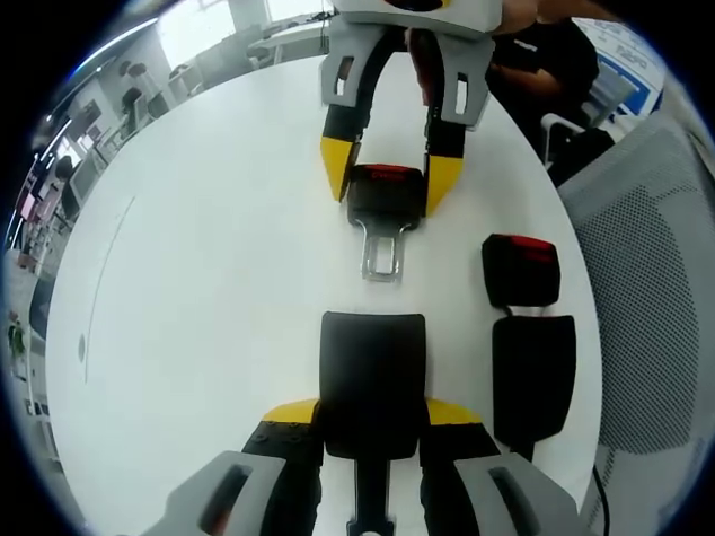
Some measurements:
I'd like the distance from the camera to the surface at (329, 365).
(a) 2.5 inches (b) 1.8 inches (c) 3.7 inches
(c)
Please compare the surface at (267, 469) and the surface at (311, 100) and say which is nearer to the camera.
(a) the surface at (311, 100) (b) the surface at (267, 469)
(b)
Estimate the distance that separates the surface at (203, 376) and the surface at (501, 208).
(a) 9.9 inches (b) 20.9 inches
(a)
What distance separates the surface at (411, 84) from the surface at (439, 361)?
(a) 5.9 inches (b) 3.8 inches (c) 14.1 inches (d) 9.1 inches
(c)
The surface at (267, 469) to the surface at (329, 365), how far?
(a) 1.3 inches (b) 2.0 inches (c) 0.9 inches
(b)
